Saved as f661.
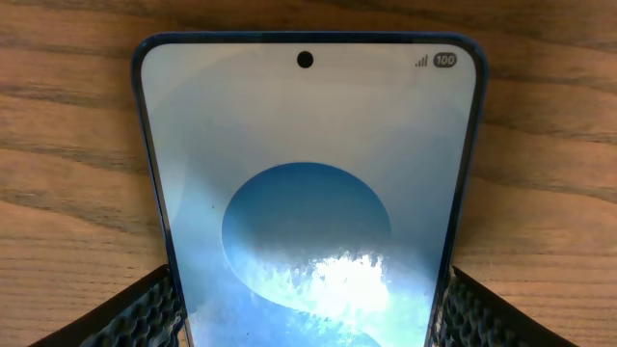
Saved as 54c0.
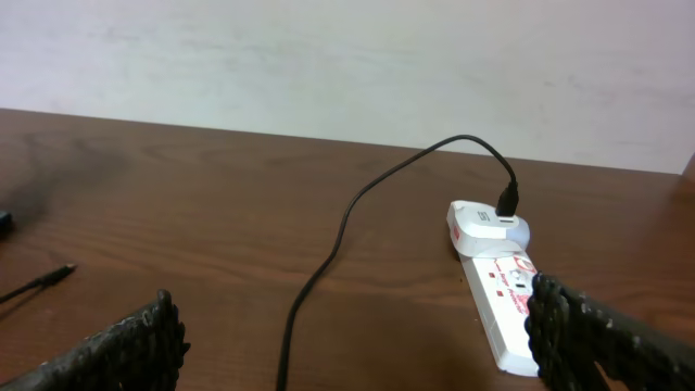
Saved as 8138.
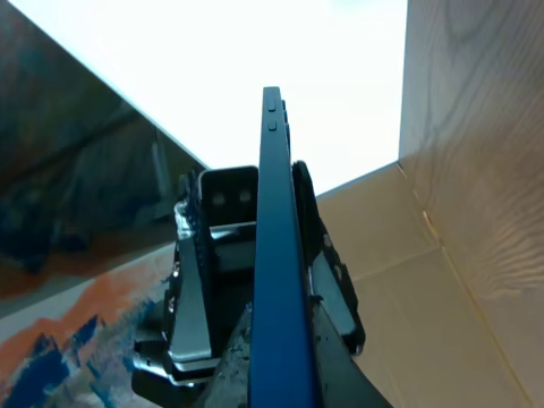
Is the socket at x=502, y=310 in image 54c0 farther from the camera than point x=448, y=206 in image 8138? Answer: no
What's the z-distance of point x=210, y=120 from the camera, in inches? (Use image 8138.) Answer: 21.4 inches
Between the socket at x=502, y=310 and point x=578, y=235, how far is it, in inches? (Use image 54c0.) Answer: 8.7 inches
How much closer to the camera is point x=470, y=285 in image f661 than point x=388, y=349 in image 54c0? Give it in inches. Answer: 7.6 inches
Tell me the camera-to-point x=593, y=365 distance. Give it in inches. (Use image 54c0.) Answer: 2.8 inches
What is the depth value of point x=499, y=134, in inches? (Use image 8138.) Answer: 14.4 inches
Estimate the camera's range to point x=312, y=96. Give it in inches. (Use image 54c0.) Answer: 23.0 inches
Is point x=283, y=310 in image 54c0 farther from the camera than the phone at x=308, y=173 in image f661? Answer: yes
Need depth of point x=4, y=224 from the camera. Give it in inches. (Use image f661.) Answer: 3.5 inches
